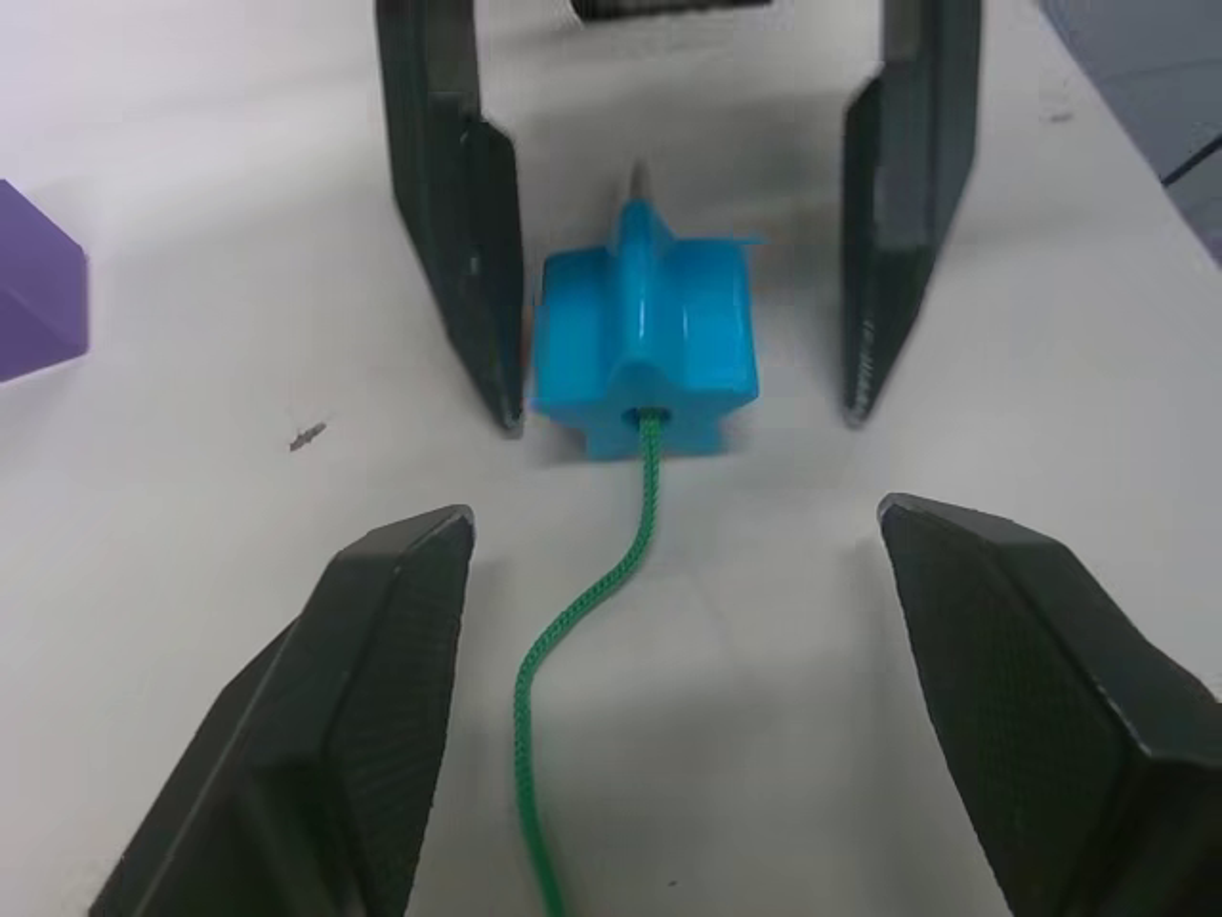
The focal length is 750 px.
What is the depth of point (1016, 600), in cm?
6.6
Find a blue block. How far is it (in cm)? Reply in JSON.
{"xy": [648, 352], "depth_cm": 10.1}
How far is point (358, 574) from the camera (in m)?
0.07
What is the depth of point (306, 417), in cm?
13.9
